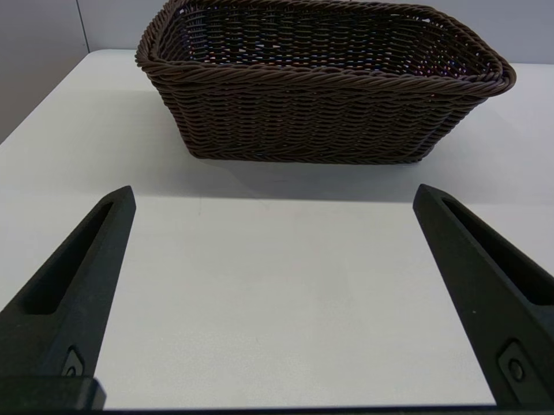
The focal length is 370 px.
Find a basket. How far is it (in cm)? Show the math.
Pixel: (321, 86)
Opposite edges: (151, 82), (515, 82)
Apparent size = 515 - 151 = 364 px
Physical size ~ 27.1 cm
Distance = focal length * physical size / apparent size = 370 * 27.1 / 364 = 27.5 cm
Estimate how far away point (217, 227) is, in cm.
28.7
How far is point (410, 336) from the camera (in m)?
0.22
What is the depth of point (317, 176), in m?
0.34
